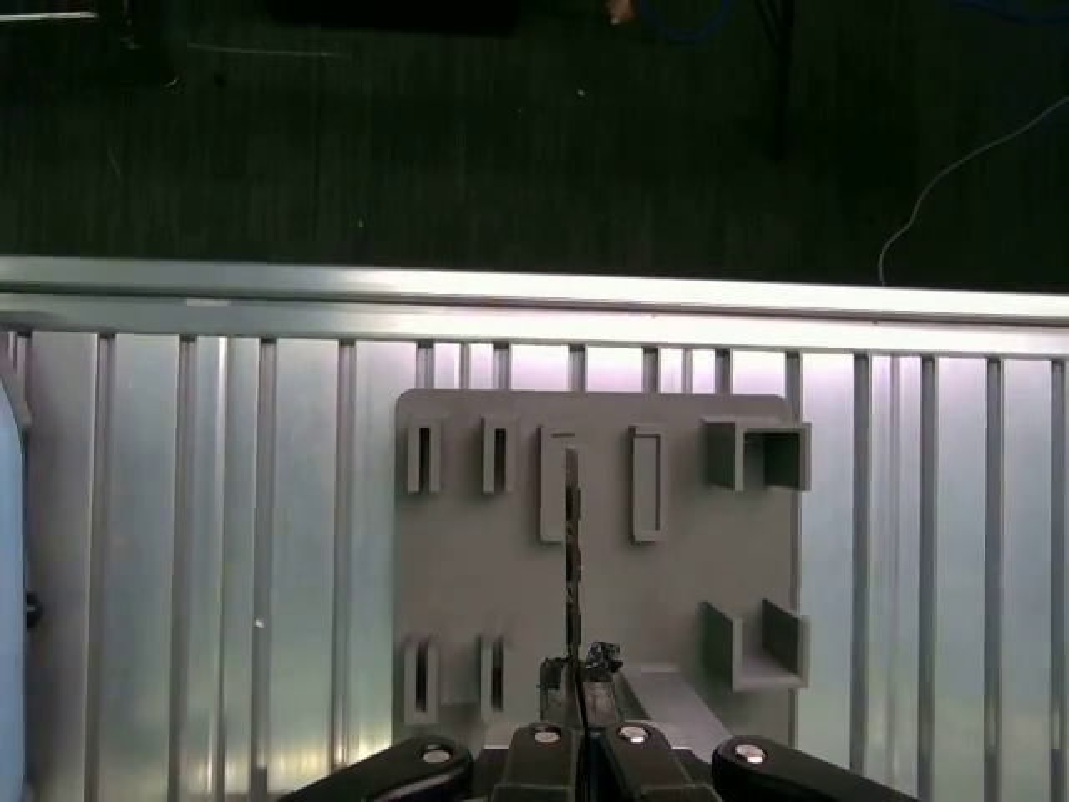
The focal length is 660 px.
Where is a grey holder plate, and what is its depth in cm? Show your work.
Position in the image: (689, 477)
Endpoints: (394, 566), (794, 569)
Size in pixels = √((794 - 394)² + (569 - 566)²) = 400 px
True size ≈ 20.9 cm
Depth = focal length · true size / size in pixels = 660 · 20.9 / 400 = 34.5 cm
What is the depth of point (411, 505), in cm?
33.4
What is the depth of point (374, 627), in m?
0.34
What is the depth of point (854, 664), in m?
0.36
